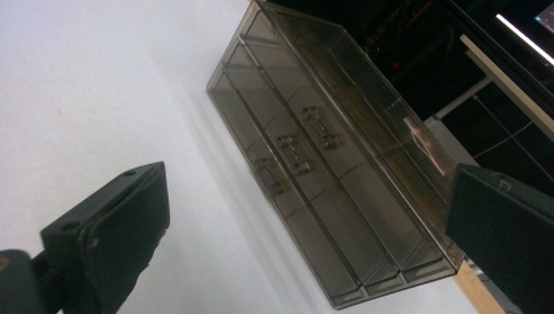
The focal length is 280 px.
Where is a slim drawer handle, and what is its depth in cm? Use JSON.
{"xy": [288, 144], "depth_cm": 22.6}
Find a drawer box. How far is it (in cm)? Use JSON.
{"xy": [353, 166], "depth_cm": 19.2}
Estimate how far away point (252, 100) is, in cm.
24.5
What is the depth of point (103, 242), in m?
0.057
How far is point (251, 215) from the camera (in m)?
0.232
